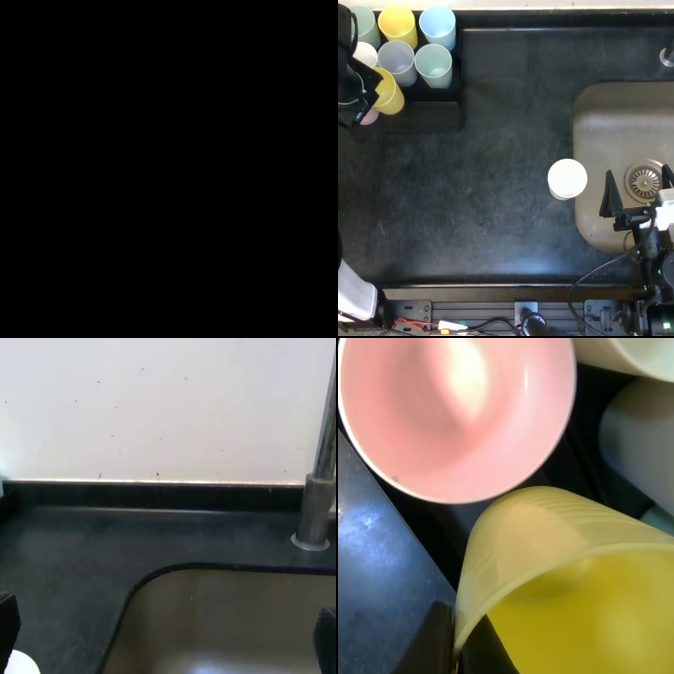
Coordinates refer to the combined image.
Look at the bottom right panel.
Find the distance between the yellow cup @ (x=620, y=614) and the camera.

0.134 metres

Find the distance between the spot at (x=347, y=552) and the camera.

0.202 metres

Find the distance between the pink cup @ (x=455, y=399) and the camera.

0.181 metres

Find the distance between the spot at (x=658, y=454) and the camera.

0.162 metres

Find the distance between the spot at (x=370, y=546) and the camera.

0.206 metres

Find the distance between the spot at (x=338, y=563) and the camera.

0.203 metres

